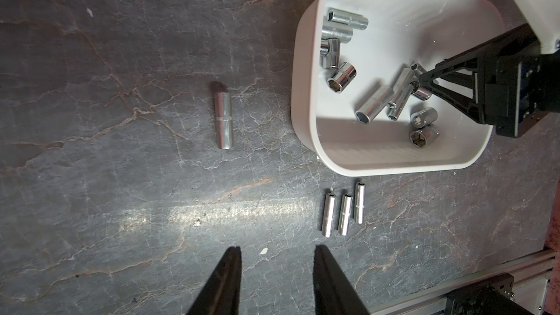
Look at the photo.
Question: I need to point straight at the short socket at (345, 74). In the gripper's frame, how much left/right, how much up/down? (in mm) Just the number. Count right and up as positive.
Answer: (+72, +41)

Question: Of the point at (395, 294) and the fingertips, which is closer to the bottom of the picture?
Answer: the point at (395, 294)

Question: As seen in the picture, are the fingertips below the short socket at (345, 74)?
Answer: yes

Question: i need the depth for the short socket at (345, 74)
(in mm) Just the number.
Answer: 223

